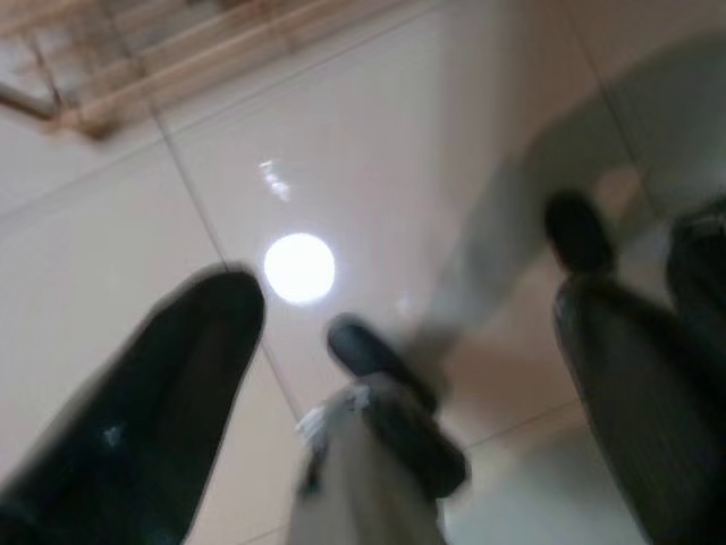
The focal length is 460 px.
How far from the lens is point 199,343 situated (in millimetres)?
72

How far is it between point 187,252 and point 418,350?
345 millimetres

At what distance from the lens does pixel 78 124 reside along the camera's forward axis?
54.6 cm

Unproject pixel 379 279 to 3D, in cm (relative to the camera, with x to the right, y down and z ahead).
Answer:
(2.0, 0.8, 63.5)

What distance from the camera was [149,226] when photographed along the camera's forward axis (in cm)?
63.8

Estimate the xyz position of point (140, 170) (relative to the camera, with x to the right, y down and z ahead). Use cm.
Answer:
(-30.8, -14.2, 63.3)

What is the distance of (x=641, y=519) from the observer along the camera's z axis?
0.245 feet

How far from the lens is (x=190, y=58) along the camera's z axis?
1.942ft

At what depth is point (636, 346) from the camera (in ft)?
0.242

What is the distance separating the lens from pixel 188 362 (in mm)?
68

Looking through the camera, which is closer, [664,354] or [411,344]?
[664,354]

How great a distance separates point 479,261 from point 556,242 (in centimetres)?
10.5

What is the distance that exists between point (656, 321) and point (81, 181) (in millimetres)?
724

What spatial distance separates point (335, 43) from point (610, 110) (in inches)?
15.13

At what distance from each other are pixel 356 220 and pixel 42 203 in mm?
436

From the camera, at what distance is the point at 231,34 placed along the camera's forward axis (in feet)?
1.934

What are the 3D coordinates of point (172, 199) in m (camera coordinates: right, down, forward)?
(-0.264, -0.104, 0.636)

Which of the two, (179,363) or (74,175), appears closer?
(179,363)

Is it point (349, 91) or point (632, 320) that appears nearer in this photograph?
point (632, 320)

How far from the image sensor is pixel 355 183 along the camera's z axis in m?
0.627

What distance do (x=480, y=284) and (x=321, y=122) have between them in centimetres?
30.7
